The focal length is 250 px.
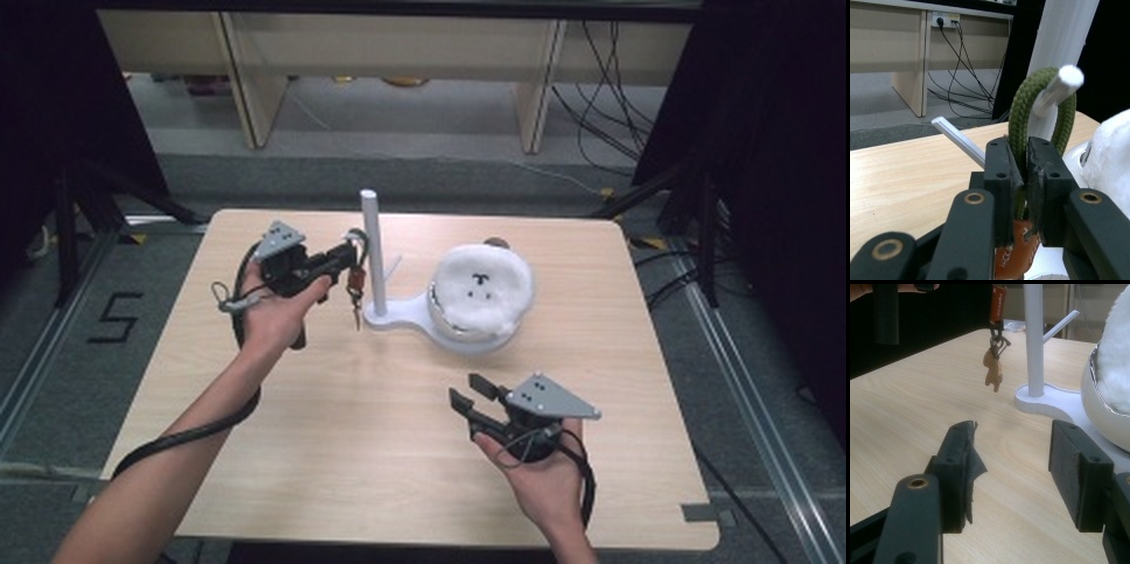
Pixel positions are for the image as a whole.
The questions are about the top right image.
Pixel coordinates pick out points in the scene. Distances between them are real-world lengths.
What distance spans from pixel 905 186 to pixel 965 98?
153.7 centimetres

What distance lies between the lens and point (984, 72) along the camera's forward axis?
5.396ft

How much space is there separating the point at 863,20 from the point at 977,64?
67.1 centimetres

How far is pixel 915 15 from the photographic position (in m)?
1.256

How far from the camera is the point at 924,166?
351mm

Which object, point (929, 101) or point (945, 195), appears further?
point (929, 101)

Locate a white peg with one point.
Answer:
[1061, 81]

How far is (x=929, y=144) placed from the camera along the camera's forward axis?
0.396m

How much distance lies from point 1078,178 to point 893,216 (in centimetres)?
19.5

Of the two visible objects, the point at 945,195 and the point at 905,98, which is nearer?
the point at 945,195

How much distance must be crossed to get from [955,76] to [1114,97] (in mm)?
951

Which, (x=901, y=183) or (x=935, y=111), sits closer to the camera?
(x=901, y=183)

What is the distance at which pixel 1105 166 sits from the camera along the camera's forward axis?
0.202 m

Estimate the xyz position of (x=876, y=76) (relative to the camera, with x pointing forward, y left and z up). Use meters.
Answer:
(1.980, 0.878, 0.492)

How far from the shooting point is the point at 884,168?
33.2cm

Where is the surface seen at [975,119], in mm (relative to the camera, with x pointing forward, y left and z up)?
(1676, 94, 134)

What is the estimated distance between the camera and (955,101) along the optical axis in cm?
182.5

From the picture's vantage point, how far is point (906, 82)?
5.335ft
